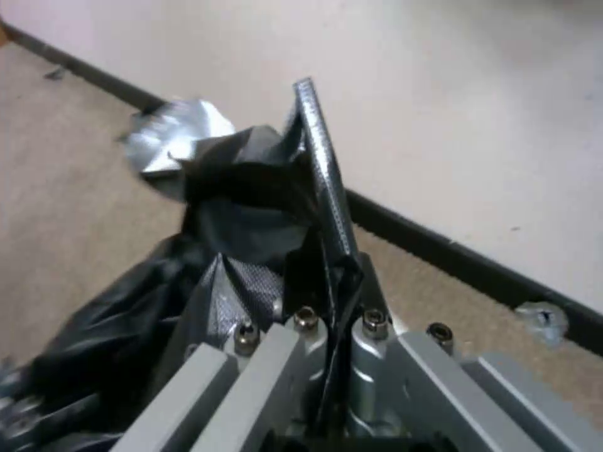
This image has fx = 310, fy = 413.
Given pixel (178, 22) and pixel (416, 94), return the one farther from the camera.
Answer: Pixel (178, 22).
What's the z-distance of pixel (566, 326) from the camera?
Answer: 43.2 centimeters.
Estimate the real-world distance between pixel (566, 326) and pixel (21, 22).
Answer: 153.4 centimeters.
